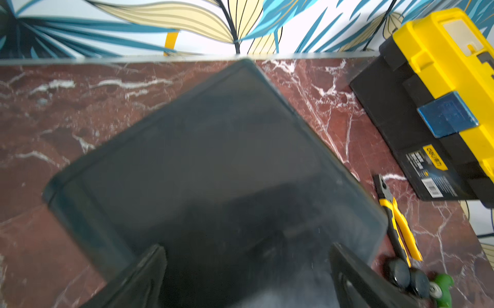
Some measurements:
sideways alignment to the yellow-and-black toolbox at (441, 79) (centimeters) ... 34.8 right
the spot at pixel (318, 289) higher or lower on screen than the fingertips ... lower
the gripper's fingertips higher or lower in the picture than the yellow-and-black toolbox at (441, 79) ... lower
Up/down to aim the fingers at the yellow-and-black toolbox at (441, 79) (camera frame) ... up
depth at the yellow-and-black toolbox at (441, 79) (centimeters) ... 30.8
